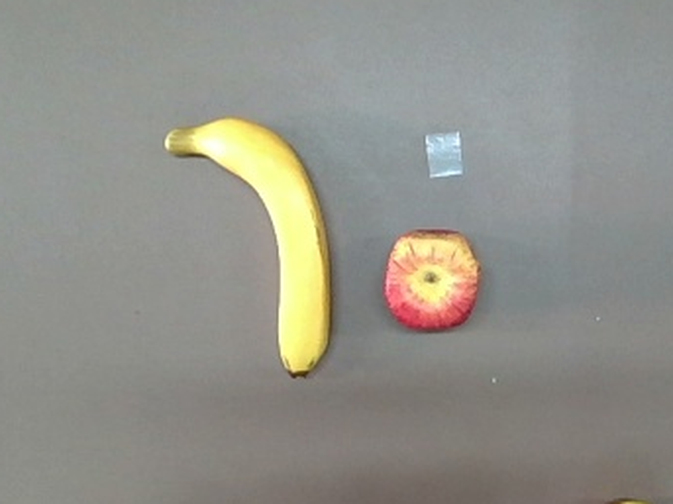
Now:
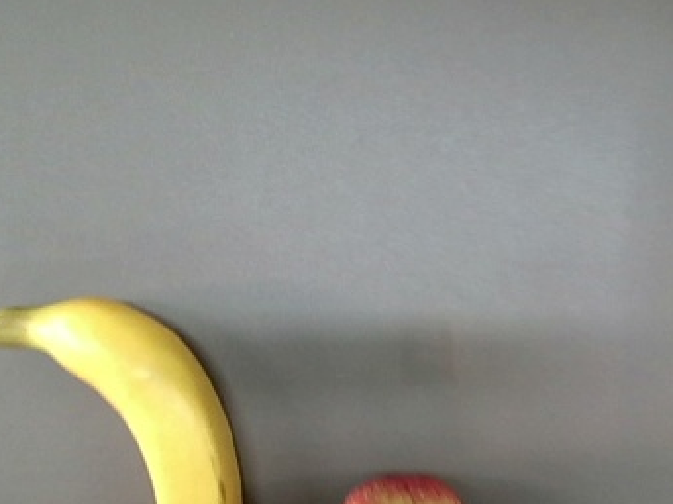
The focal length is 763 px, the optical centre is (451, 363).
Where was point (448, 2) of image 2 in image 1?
out of view
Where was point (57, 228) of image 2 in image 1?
[208, 78]
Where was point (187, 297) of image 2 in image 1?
[290, 120]
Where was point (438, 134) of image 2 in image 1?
[446, 6]
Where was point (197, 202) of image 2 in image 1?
[294, 58]
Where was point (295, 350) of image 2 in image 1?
[359, 153]
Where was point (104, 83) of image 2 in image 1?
out of view
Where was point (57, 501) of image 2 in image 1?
[211, 258]
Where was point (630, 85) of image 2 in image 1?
out of view
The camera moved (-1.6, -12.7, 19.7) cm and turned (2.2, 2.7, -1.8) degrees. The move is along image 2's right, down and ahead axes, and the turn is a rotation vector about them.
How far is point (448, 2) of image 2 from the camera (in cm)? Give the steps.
Match in image 1: out of view, so can't triangulate
Estimated depth ≈ 33.4 cm
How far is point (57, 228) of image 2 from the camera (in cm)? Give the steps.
Match in image 1: (208, 78)
Lens distortion: small
With the camera's turn undone = (208, 78) rotated by (-2.2, -2.7, 1.8) degrees = (180, 99)
Parallax in y = 99 - 228 = -129 px
Pixels from centre = 99 - 363 = -264 px
Depth = (focal length · move down - pixels from centre · move ahead) / parallax = (763 · (-12.7) - (-264) · 19.7) / (-129) = (-9690.1 - (-5200.8)) / (-129) = -4489.3 / (-129) = 34.8 cm
